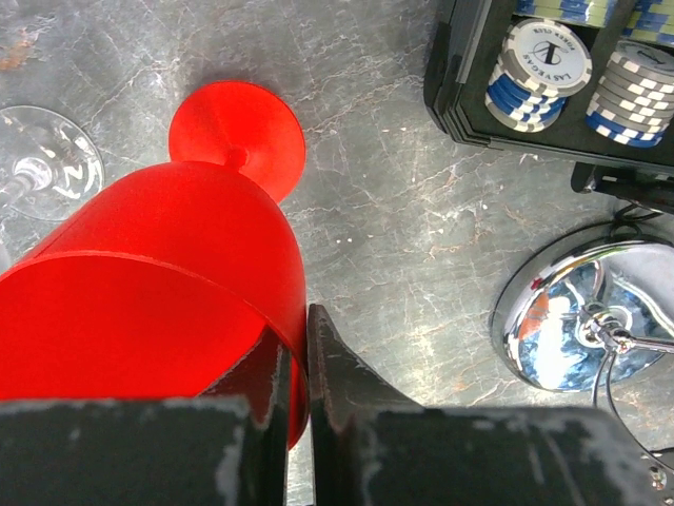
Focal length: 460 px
### Okay, the spot at (463, 399) versus the spot at (462, 240): which one's closer to the camera?
spot at (462, 240)

### Say the depth of the spot at (360, 210). Use millimetres.
289

### the spot at (487, 213) or the spot at (626, 373) nearer to camera
spot at (487, 213)

### Give me the depth of the spot at (513, 429). Use millimetres.
33

### please estimate depth for the spot at (632, 313)
Use millimetres.
330

